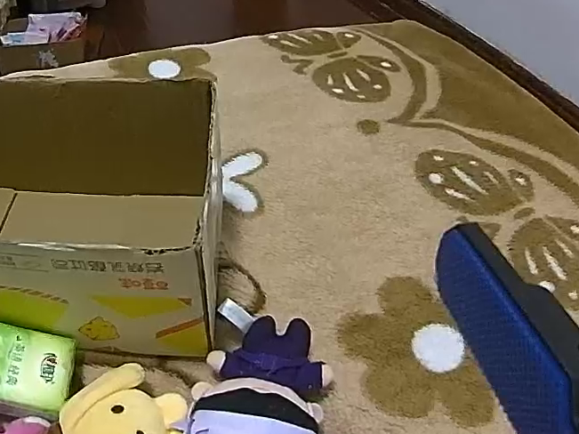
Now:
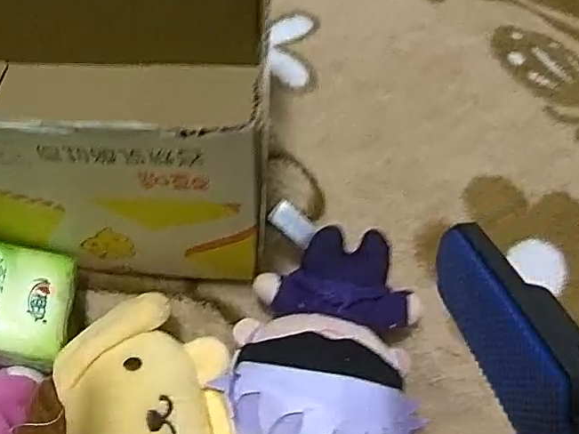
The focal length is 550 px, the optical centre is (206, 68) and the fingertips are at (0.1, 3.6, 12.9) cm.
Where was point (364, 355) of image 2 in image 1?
[286, 405]
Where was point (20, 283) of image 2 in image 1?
[34, 356]
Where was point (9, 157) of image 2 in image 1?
[31, 266]
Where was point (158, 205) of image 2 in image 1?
[134, 300]
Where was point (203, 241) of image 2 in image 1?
[167, 326]
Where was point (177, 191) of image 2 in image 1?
[146, 291]
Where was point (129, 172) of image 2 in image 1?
[114, 277]
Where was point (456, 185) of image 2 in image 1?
[373, 285]
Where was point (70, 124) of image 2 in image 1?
[75, 246]
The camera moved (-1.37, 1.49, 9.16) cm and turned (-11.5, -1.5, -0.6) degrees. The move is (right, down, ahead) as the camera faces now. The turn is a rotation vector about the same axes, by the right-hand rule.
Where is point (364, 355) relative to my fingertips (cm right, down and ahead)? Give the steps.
Same point in image 1: (286, 405)
Lens distortion: too large to triangulate
Estimated depth ≈ 17.6 cm
Right of the camera ≈ 5.8 cm
Down from the camera ≈ 10.5 cm
Offset = (right, down, depth) - fingertips = (5.8, 10.5, 17.6) - (0.1, 3.6, 12.9) = (5.7, 6.9, 4.7) cm
Would the fingertips close on that exact spot? no
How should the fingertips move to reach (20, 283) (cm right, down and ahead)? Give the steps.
Same point in image 1: (34, 356)
Lens distortion: too large to triangulate
Estimated depth ≈ 21.1 cm
Right of the camera ≈ -7.9 cm
Down from the camera ≈ 9.1 cm
Offset = (right, down, depth) - fingertips = (-7.9, 9.1, 21.1) - (0.1, 3.6, 12.9) = (-8.0, 5.5, 8.2) cm
Would the fingertips close on that exact spot? no
